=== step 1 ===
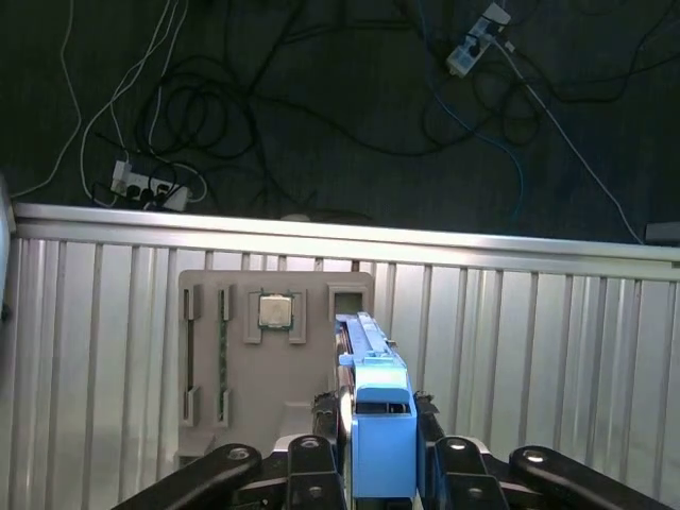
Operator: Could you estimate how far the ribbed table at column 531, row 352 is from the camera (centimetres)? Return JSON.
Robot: {"estimate_cm": 46.4}
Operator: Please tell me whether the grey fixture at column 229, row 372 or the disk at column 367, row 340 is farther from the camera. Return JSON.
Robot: {"estimate": "grey fixture"}
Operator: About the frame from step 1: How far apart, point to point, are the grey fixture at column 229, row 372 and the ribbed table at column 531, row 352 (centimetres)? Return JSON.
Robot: {"estimate_cm": 33.3}
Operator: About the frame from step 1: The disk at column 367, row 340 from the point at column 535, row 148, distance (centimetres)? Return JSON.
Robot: {"estimate_cm": 130.7}
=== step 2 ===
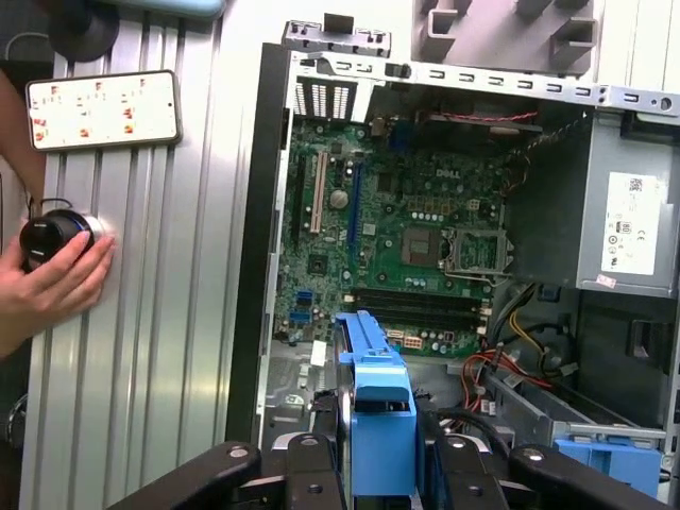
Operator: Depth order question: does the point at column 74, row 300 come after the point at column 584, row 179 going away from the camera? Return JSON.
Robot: {"estimate": true}
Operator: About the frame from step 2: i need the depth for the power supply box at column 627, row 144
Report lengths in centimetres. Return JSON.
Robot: {"estimate_cm": 32.4}
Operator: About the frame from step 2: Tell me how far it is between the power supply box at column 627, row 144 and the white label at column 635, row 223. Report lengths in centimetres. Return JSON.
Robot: {"estimate_cm": 6.2}
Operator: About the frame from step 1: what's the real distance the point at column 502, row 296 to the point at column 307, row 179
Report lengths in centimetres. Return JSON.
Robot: {"estimate_cm": 90.7}
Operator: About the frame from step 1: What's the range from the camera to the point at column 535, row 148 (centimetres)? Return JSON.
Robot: {"estimate_cm": 128.9}
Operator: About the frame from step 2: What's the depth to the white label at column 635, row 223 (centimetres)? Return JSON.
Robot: {"estimate_cm": 32.6}
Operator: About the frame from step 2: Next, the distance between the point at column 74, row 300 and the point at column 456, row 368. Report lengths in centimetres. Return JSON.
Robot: {"estimate_cm": 42.0}
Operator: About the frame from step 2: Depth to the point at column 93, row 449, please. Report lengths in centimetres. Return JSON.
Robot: {"estimate_cm": 47.3}
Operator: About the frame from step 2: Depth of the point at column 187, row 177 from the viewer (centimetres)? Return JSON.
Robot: {"estimate_cm": 47.1}
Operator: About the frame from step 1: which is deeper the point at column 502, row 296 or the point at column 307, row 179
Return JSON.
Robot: {"estimate": "point at column 307, row 179"}
